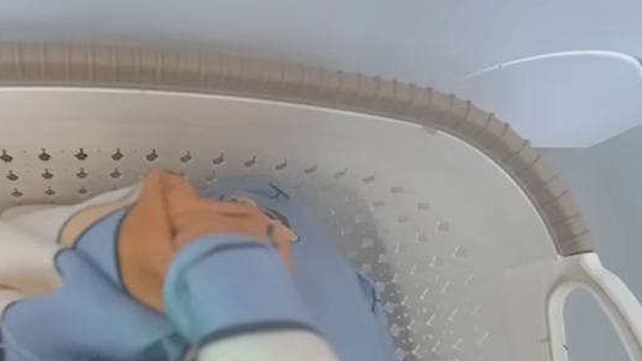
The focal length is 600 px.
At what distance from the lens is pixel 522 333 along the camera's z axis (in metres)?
0.21

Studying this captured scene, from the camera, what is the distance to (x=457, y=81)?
0.27 m

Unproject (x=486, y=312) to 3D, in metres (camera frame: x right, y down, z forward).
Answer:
(0.057, 0.047, 0.217)

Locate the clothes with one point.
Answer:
[258, 297]

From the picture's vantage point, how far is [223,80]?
19.0 cm

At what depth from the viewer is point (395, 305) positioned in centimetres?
25.3

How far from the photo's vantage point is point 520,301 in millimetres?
208

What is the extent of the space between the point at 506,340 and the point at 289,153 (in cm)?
9.9

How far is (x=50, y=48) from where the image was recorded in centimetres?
16.8

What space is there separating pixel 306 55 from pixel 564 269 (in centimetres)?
10.9

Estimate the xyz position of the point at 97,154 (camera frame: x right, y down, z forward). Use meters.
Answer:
(-0.075, -0.009, 0.199)

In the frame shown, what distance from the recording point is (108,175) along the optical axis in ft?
0.69

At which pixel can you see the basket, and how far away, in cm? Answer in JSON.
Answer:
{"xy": [62, 66], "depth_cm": 17.0}

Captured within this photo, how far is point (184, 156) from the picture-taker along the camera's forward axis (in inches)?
8.32

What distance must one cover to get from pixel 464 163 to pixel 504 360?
0.07m
